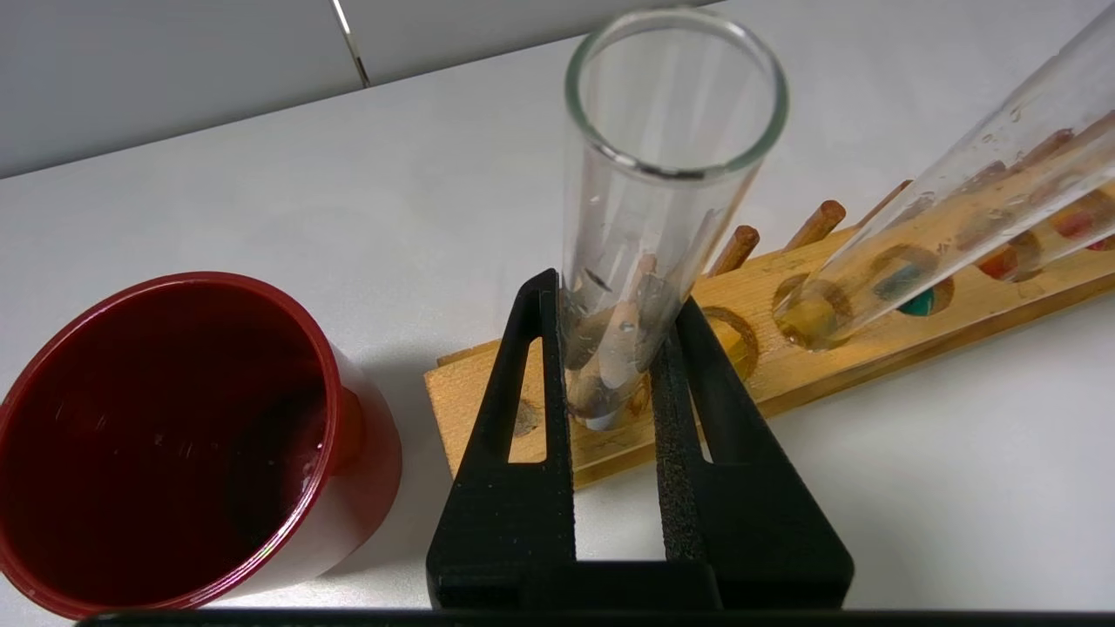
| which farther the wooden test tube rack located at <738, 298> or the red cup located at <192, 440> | The red cup |
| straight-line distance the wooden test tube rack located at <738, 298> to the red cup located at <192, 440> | 177 millimetres |
